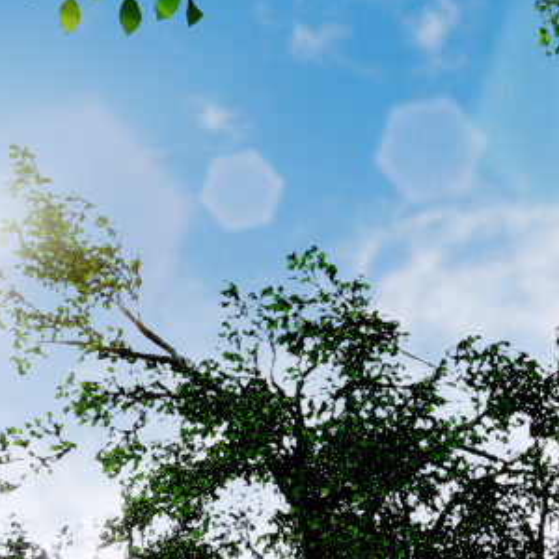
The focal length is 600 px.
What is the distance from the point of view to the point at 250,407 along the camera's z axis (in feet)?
28.3

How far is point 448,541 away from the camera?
1711 centimetres

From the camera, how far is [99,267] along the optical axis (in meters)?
12.6

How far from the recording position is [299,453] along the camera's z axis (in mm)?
10482
